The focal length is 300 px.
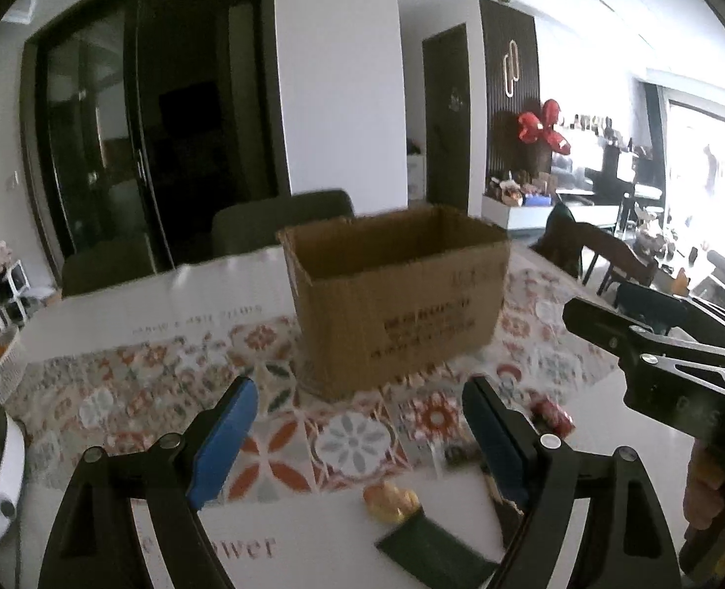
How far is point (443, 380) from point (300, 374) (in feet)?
0.564

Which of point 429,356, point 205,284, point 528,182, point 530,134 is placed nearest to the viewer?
point 429,356

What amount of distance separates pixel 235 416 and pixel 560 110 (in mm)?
3370

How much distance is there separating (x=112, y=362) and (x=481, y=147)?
2.869 m

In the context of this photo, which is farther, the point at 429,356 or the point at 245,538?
the point at 429,356

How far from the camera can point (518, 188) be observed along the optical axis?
2161 millimetres

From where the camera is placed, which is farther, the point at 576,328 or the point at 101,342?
the point at 101,342

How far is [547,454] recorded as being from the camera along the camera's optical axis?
0.061 meters

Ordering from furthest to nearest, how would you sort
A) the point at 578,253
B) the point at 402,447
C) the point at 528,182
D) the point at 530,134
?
the point at 528,182
the point at 530,134
the point at 578,253
the point at 402,447

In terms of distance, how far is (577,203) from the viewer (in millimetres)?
2405

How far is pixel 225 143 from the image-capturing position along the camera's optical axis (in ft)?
4.308

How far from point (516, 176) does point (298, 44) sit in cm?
216.3

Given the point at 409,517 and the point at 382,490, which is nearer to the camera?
the point at 409,517

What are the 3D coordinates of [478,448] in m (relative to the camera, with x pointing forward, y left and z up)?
(0.238, -0.107, -0.140)

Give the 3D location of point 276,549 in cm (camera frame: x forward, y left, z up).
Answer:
(17.8, 7.1, -21.2)

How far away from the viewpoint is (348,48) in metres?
1.067

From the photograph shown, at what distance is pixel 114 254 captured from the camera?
61.6 cm

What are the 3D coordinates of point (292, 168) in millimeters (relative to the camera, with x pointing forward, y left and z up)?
(1308, 326, 589)

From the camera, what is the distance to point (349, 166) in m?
1.383

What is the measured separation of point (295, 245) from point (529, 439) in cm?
33.6

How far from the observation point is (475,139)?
7.834 feet

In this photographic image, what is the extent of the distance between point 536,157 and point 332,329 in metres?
2.893

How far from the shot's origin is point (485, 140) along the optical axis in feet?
7.416
